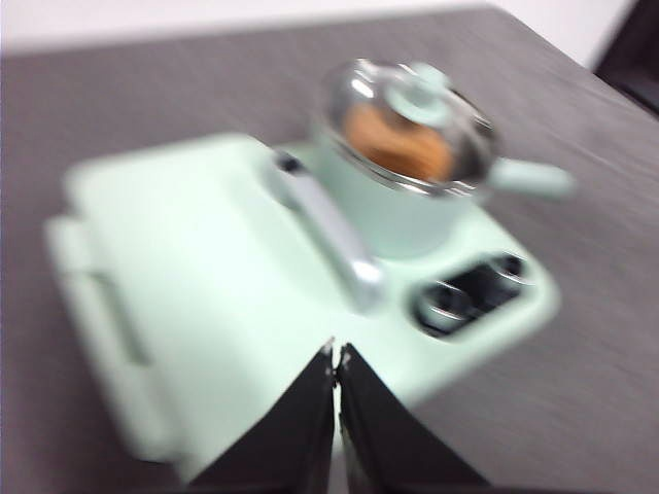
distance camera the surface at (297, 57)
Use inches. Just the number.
27
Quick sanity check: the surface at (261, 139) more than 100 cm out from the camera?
No
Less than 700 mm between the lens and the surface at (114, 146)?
Yes
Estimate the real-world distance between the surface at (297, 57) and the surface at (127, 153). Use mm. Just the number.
308
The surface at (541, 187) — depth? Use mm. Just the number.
437
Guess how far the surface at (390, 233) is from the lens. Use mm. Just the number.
384
